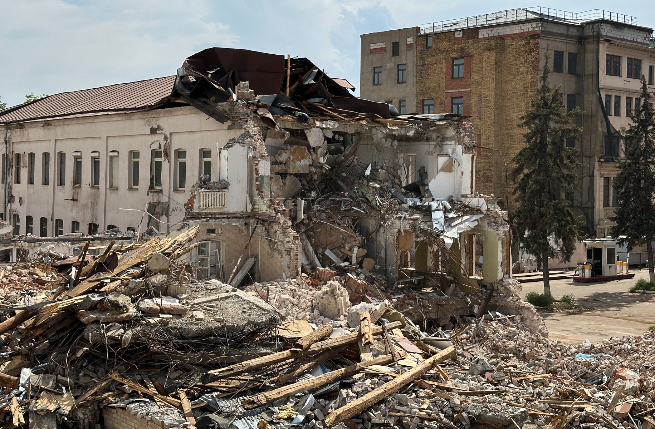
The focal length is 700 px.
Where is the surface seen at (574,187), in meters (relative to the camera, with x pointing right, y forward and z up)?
(11.86, 33.66, 1.30)

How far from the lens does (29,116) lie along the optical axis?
32438mm

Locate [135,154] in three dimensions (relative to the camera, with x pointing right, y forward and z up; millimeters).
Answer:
(-7248, 26422, 2257)

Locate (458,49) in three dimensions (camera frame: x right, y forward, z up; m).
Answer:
(8.48, 45.56, 10.75)

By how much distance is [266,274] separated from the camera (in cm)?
1995

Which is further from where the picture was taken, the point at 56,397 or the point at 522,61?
the point at 522,61

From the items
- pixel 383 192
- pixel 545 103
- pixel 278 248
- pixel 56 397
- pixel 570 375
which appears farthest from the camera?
pixel 545 103

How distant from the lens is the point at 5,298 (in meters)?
13.5

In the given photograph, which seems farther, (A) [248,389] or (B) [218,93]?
(B) [218,93]

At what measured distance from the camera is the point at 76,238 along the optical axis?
20.2 metres

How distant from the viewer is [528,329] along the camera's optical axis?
71.2 feet

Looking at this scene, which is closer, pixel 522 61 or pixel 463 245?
pixel 463 245

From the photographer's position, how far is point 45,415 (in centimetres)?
1088

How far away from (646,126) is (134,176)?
25.3 m

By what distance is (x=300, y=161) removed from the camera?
22.1 meters

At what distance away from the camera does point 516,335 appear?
19562 mm

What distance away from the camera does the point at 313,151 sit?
22.7m

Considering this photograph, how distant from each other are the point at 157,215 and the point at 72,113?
25.4 ft

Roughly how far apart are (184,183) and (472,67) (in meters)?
26.7

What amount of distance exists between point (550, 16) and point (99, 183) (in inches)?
1262

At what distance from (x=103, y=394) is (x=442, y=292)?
13.1 m

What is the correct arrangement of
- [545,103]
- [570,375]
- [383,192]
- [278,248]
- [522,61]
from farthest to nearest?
1. [522,61]
2. [545,103]
3. [383,192]
4. [278,248]
5. [570,375]

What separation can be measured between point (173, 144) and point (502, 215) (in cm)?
1139
